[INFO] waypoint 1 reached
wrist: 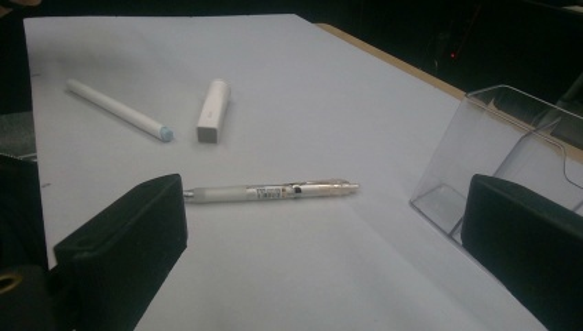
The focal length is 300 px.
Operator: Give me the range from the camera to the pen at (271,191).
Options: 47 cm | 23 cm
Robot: 23 cm
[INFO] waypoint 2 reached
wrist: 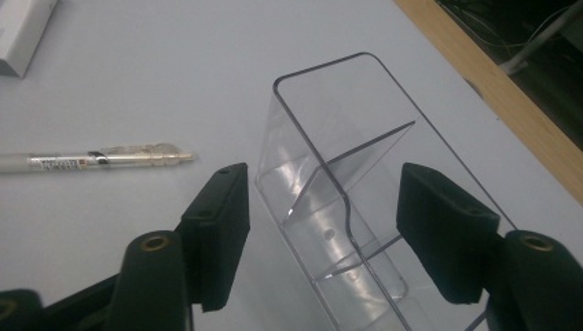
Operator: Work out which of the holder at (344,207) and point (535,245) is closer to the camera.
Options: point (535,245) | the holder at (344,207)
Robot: point (535,245)
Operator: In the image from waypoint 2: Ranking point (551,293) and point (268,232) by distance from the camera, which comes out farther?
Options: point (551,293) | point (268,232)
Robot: point (268,232)
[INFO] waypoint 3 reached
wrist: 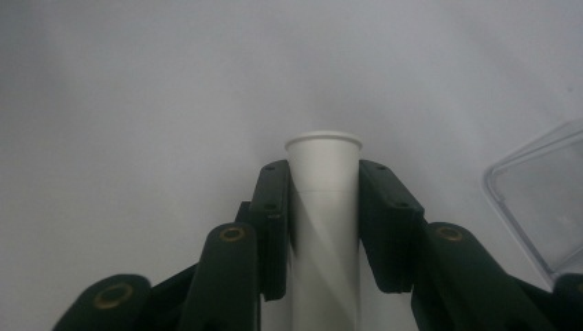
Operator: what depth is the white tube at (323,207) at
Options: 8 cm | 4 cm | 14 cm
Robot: 8 cm
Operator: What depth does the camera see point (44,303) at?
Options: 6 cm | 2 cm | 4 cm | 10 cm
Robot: 10 cm
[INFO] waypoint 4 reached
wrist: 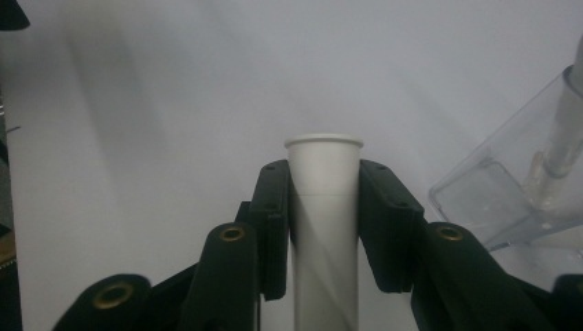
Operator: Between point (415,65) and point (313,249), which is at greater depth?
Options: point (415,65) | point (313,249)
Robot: point (415,65)
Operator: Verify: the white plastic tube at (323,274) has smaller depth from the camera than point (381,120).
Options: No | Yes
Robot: Yes
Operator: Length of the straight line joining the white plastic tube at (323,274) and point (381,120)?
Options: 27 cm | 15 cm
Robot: 15 cm
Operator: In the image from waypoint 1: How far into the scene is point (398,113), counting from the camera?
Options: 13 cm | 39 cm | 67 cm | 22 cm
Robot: 39 cm
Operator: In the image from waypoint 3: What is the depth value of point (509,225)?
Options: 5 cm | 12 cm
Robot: 12 cm
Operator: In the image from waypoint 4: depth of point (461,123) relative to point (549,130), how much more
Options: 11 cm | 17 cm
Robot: 11 cm
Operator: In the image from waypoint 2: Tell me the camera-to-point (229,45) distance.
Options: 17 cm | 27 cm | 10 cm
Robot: 27 cm
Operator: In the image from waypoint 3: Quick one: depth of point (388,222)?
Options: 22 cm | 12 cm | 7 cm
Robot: 7 cm
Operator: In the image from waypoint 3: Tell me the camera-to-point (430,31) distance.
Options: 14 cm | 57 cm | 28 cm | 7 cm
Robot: 14 cm
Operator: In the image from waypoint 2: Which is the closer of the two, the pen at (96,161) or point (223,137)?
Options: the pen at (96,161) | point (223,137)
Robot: the pen at (96,161)
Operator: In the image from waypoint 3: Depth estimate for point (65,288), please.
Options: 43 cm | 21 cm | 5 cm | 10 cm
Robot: 10 cm
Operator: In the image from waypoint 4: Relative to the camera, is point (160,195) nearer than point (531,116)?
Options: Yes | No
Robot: No
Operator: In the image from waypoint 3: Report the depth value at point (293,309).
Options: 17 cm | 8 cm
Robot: 8 cm
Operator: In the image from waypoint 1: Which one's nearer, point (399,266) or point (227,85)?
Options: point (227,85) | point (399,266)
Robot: point (399,266)
